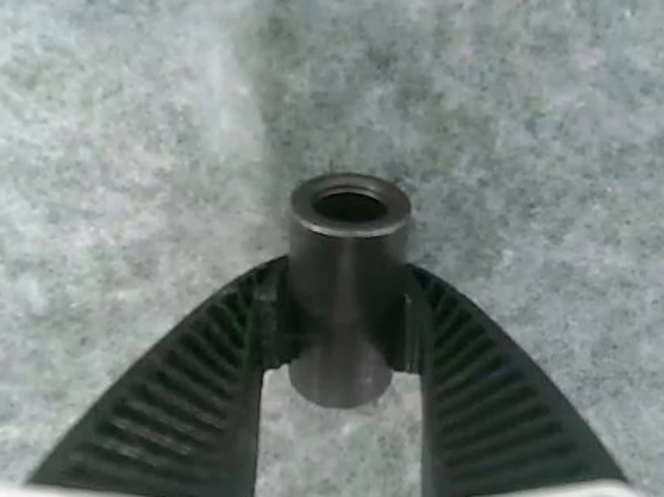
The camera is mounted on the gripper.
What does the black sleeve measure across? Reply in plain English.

0.019 meters, roughly.

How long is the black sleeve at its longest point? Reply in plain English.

0.040 meters.

